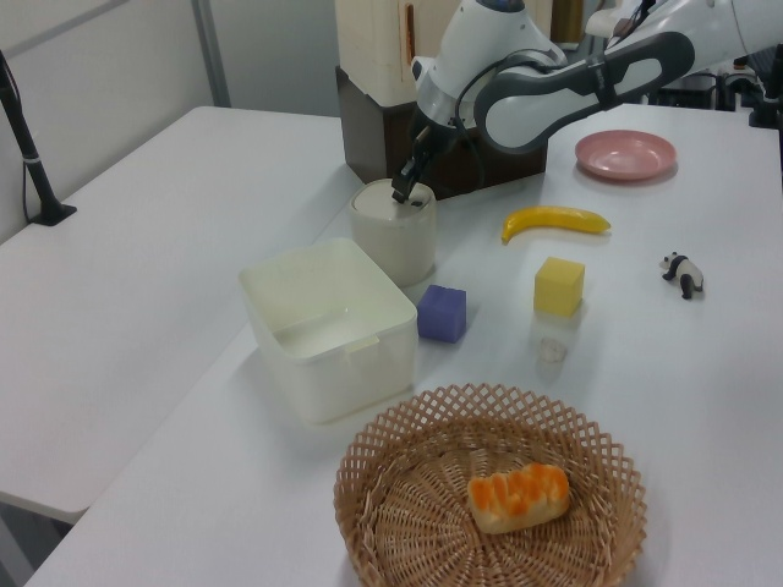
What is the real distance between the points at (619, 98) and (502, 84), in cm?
13.7
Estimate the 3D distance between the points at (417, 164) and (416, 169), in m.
0.020
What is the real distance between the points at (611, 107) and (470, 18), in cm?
20.9
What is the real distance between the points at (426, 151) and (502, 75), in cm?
19.1
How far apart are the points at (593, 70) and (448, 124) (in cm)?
23.8
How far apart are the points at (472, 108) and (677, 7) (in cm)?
29.0
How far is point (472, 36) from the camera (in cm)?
93.8
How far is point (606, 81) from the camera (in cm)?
85.4
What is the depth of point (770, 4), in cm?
79.2
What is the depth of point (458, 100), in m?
1.004
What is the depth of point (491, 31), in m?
0.929
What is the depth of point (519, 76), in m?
0.903
